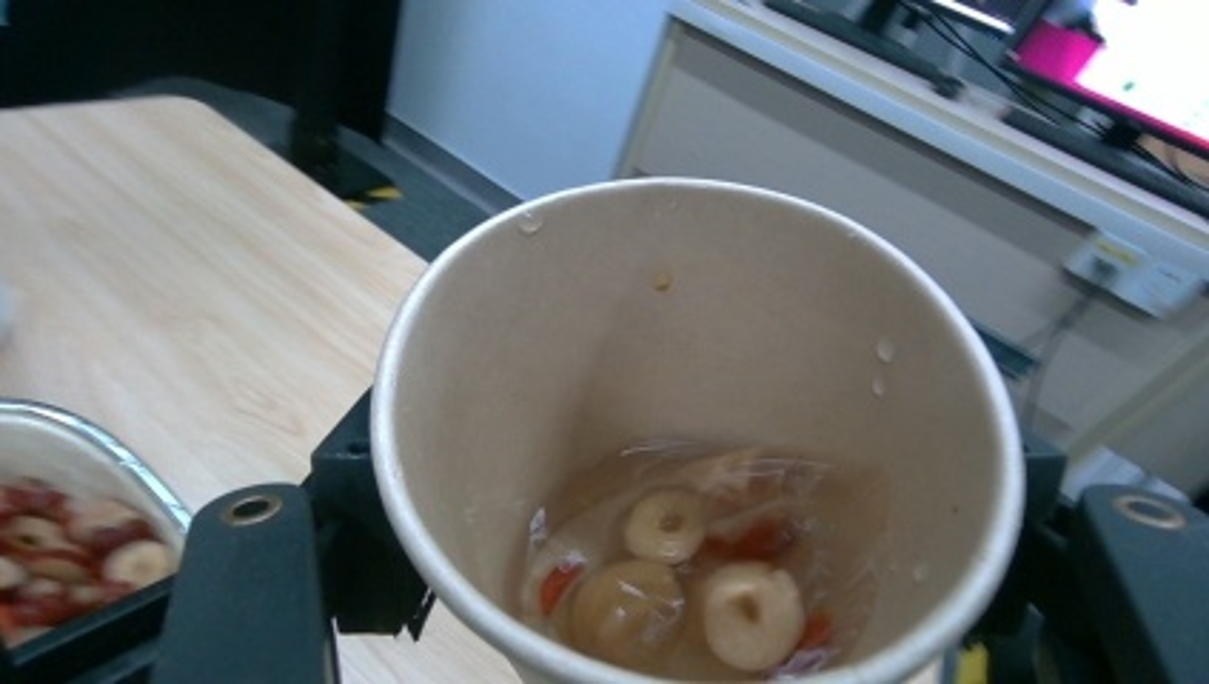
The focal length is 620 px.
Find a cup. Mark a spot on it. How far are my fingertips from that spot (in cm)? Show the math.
Where the fingertips would meet: at (652, 377), depth ≈ 11.2 cm
Cup: at (682, 306), depth ≈ 11.3 cm
Ahead = object depth - fingertip depth = 11.3 - 11.2 = 0.1 cm
Right of the fingertips ≈ 0.6 cm
Down from the fingertips ≈ -1.3 cm
Total distance = √(ahead² + right² + down²) = √(0.1² + 0.6² + (-1.3)²) = 1.4 cm
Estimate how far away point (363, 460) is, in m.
0.071
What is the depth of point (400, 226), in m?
1.615
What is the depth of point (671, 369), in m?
0.123
